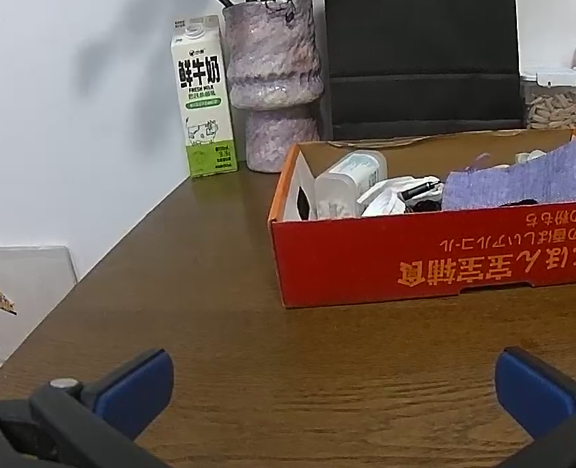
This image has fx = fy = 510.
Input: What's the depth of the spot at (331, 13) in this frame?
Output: ~0.617 m.
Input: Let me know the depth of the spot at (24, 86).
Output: ~0.862 m.
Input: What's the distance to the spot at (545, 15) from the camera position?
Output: ~0.649 m.
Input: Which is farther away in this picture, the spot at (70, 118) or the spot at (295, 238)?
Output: The spot at (70, 118).
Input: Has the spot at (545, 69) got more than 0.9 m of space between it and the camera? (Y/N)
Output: N.
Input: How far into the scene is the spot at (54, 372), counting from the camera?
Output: ~0.339 m.
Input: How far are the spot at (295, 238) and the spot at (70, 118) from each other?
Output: ~0.697 m.
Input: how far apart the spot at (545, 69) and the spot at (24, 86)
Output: ~0.911 m.
